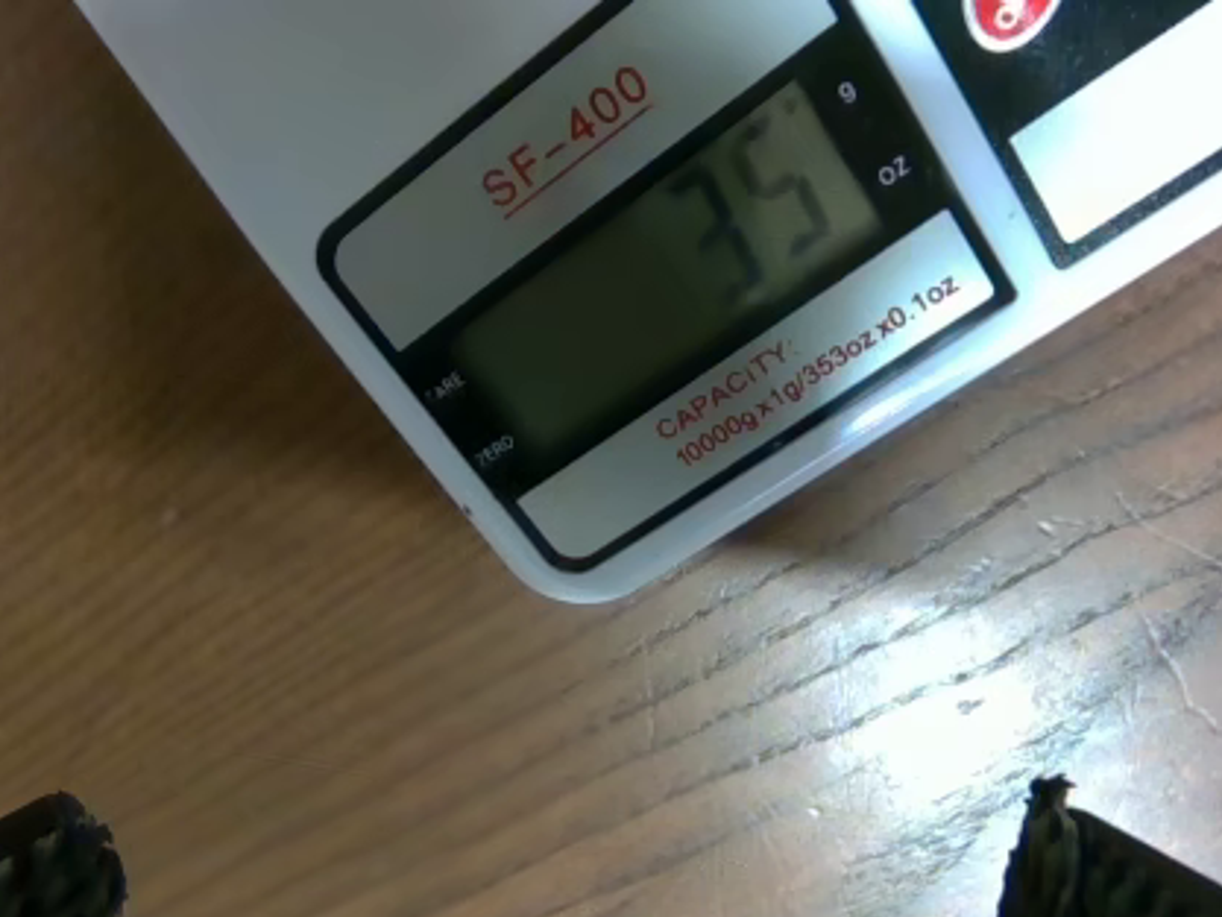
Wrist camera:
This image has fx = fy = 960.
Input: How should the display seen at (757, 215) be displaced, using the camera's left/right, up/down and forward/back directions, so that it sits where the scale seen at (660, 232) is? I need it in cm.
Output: left 1.1cm, down 0.2cm, forward 0.1cm
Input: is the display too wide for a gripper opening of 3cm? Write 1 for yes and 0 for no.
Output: 0
